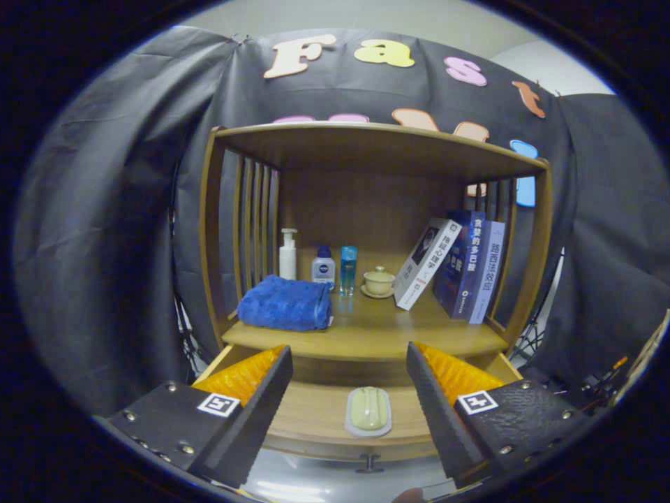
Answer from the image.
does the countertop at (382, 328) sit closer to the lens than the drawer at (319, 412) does no
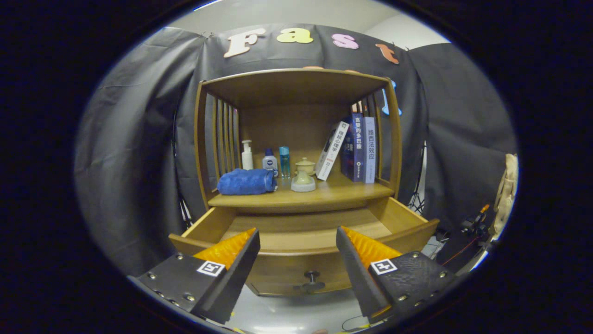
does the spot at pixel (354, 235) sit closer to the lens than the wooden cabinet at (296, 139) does yes
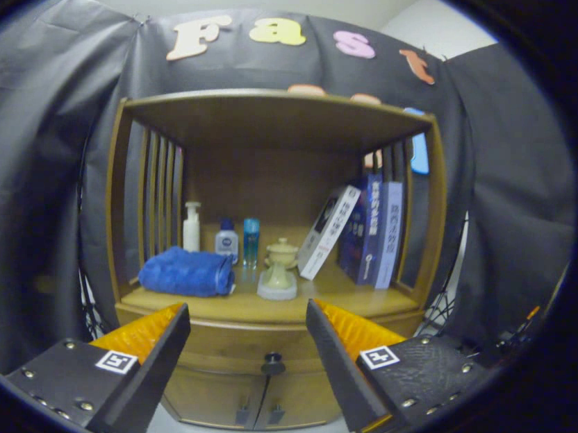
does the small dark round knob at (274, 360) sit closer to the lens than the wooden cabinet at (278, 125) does yes
